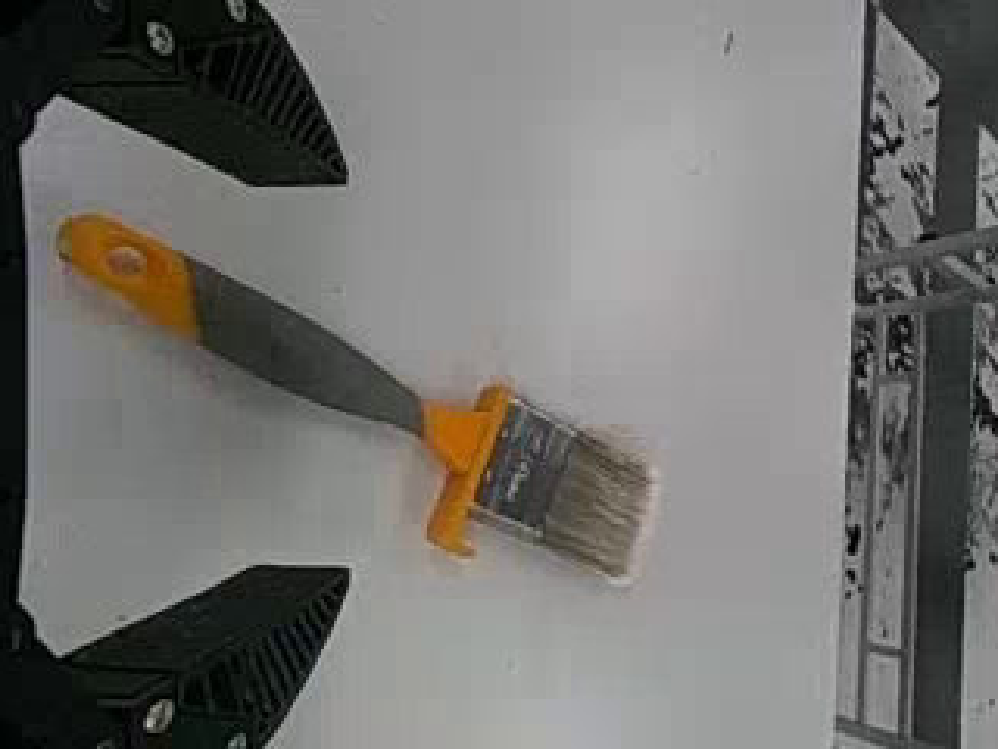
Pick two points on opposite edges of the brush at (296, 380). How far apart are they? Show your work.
True size ~ 21.5 cm
Edge pixels: (96, 283), (638, 547)
Size in the image = sqrt((638 - 96)**2 + (547 - 283)**2) = 603 px
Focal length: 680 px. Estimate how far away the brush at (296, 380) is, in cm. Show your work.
Depth = focal length * true size / size in the image = 680 * 21.5 / 603 = 24.2 cm
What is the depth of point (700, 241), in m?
0.361
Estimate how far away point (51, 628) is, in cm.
18.1
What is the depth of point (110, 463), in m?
0.193
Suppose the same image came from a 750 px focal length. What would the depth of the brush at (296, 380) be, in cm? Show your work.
Depth = focal length * true size / size in the image = 750 * 21.5 / 603 = 26.7 cm
